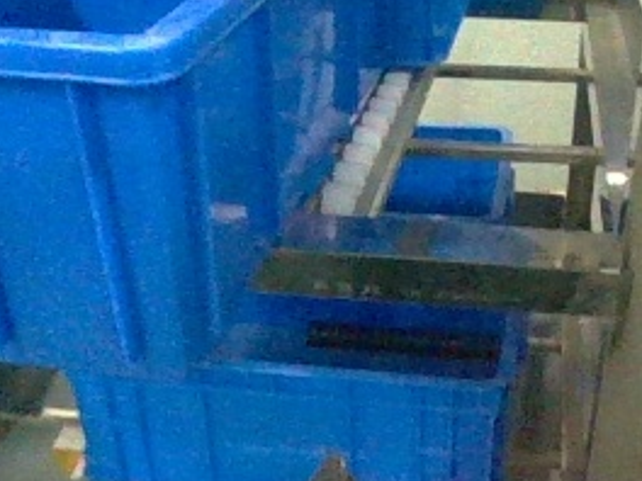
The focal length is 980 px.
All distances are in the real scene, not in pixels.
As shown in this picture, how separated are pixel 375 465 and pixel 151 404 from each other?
0.213 metres

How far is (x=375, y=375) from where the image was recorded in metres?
0.854

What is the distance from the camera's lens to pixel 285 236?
608 millimetres

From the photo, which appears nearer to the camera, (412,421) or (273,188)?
(273,188)

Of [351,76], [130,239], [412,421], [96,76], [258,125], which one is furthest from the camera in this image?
[412,421]

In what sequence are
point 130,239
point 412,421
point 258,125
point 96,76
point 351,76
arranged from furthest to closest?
1. point 412,421
2. point 351,76
3. point 258,125
4. point 130,239
5. point 96,76

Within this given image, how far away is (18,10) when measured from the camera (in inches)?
33.91

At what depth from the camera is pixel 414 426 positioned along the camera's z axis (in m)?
0.866

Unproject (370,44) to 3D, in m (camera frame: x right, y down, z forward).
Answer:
(0.042, -0.157, 0.794)

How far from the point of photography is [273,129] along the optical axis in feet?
1.752

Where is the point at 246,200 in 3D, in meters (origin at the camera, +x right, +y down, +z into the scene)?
(-0.036, -0.020, 0.504)

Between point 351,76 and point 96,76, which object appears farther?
point 351,76

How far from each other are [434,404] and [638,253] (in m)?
0.331

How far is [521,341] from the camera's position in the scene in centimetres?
89.4

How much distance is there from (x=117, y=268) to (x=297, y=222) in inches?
8.14

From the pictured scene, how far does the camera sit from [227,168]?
18.31 inches

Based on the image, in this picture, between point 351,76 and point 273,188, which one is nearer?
point 273,188

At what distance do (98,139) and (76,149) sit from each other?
11 millimetres

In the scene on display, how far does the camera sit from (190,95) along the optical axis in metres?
0.413

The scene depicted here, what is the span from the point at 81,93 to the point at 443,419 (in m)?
0.549

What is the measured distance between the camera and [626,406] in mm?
640

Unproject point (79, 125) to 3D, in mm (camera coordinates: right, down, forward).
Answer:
(-92, -44, 395)

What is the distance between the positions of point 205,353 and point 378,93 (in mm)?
412
